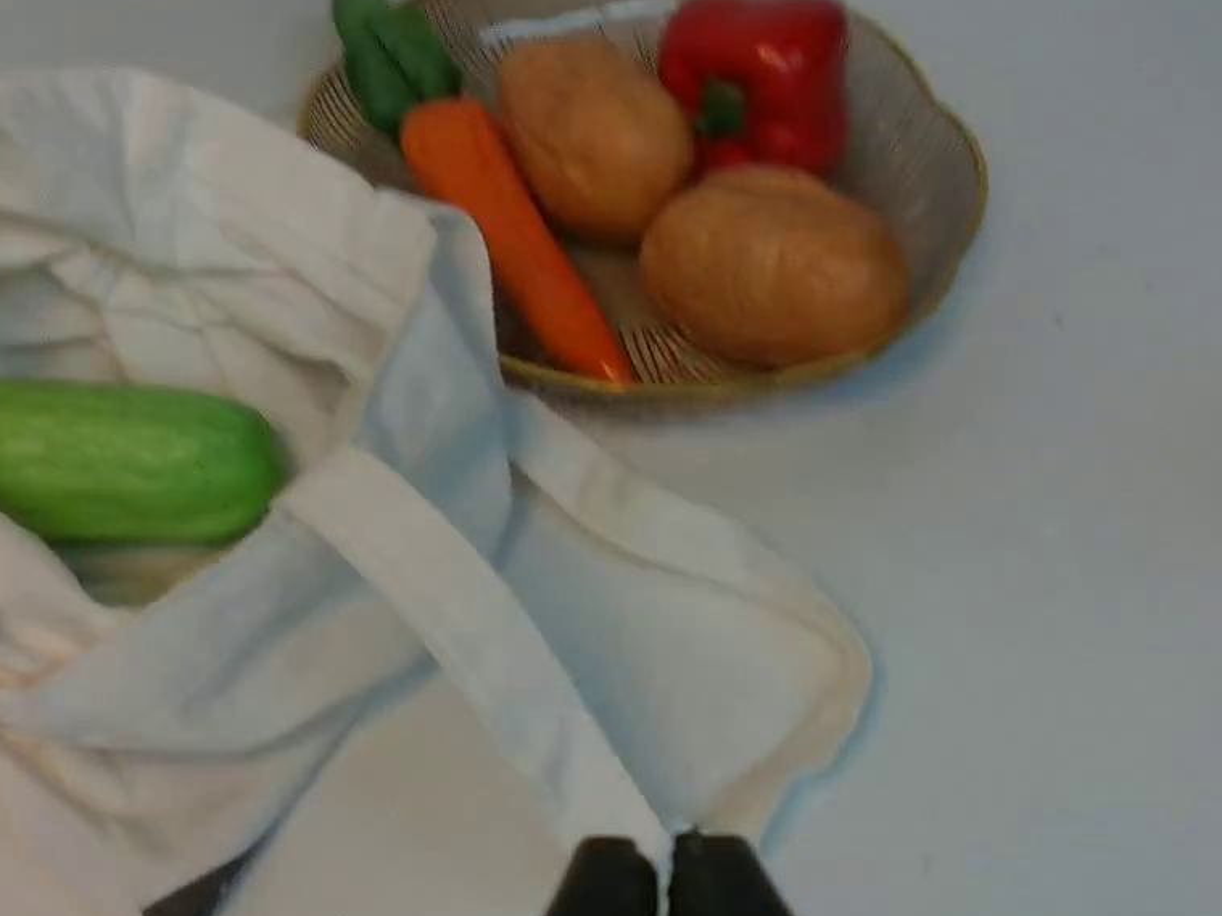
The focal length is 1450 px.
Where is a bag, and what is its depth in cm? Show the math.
Location: (47, 222)
Opposite edges: (49, 862), (441, 207)
Apparent size = √((441 − 49)² + (862 − 207)²) = 763 px
Actual size ≈ 20.9 cm
Distance = focal length × actual size / apparent size = 1450 × 20.9 / 763 = 39.7 cm
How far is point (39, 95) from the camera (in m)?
0.395
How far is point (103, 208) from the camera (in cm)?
41.9
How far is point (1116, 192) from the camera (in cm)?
64.7
